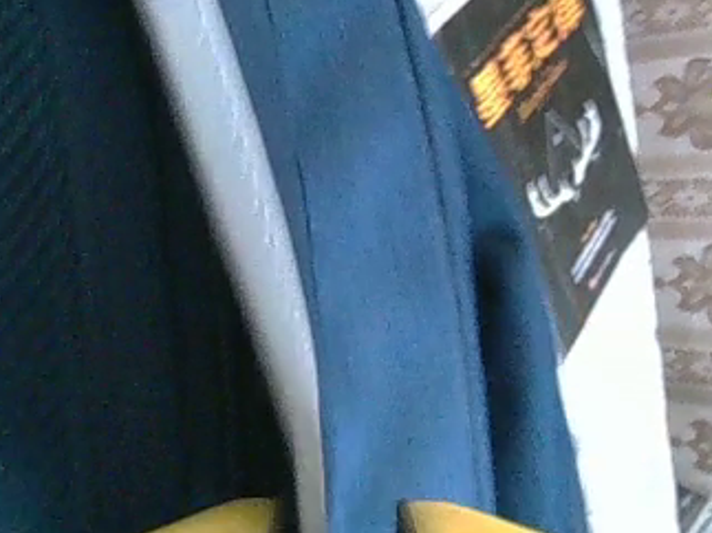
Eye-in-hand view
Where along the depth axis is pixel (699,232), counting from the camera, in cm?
66.8cm
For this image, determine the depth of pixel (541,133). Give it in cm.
46.5cm
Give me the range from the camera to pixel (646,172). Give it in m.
0.679m
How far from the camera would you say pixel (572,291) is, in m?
0.498m
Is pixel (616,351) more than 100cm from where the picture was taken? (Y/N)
N
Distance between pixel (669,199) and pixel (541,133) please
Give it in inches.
10.0in
